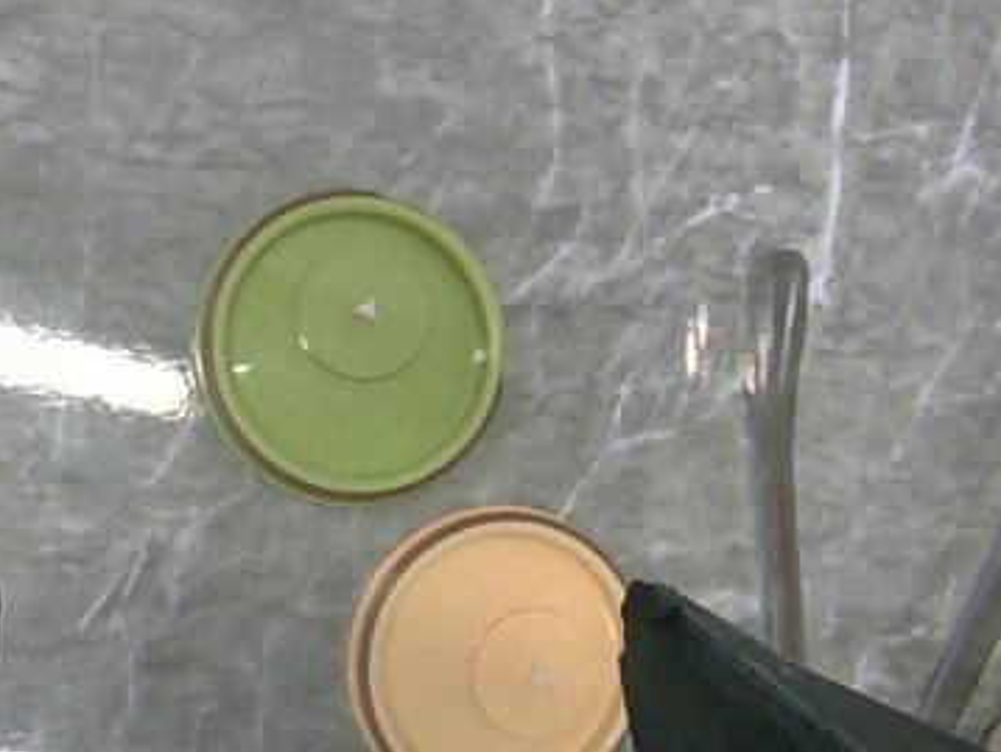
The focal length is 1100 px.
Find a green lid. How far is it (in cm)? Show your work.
Position in the image: (348, 328)
Opposite edges: (349, 194), (349, 499)
Span in the image = 499 − 194 = 305 px
True span ≈ 10.8 cm
Distance = focal length × true span ÷ span in the image = 1100 × 10.8 ÷ 305 = 39.0 cm
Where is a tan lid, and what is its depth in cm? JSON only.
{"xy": [485, 627], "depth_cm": 40.2}
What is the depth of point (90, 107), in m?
0.39
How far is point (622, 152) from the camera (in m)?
0.43
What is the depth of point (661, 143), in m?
0.43
